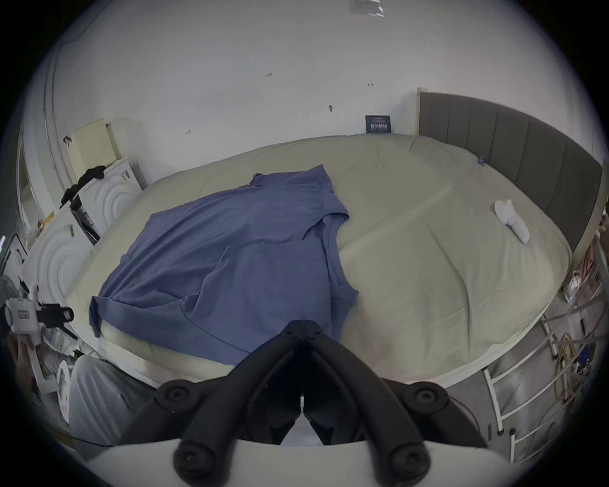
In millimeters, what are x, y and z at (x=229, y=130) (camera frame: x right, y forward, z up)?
(-494, 973, 747)

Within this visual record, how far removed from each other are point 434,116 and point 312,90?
73.0cm

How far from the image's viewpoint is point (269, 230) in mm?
334

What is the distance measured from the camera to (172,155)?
102.9 centimetres

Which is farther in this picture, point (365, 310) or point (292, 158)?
point (292, 158)

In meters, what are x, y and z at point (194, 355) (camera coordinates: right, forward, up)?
(-0.148, 0.184, -0.151)

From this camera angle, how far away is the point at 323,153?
25.78 inches

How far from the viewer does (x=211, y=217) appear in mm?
396

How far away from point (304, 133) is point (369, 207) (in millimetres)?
927

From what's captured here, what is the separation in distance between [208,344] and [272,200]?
1.065 feet

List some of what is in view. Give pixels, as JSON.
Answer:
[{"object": "grey headboard", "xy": [514, 155]}]

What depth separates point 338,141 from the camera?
813 mm

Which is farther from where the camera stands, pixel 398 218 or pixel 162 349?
pixel 398 218

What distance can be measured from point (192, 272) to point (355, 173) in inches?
18.56

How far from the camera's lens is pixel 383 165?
50.0 cm

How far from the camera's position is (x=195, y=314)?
213 mm

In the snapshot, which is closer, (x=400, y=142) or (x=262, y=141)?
(x=400, y=142)

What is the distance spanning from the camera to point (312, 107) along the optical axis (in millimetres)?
906
